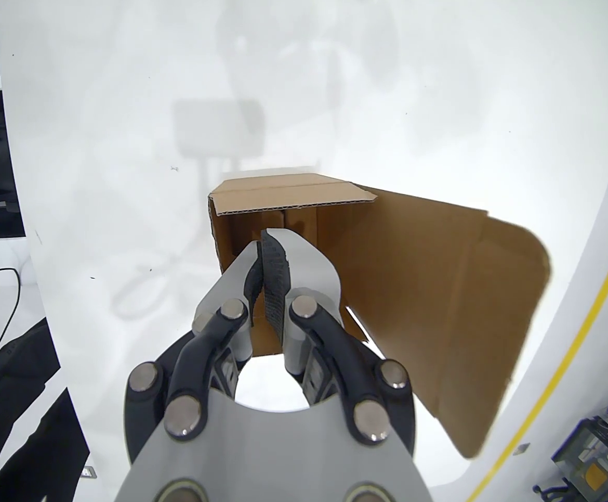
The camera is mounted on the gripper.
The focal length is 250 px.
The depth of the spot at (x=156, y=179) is 196mm.
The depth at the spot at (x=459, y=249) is 86mm.
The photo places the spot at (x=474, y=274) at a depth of 82mm.
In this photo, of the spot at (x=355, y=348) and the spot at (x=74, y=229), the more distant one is the spot at (x=74, y=229).
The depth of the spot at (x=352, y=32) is 187mm.
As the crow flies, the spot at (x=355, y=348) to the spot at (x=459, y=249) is 49mm.
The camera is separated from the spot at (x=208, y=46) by 170mm.
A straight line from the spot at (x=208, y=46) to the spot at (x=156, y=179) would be 110mm long.
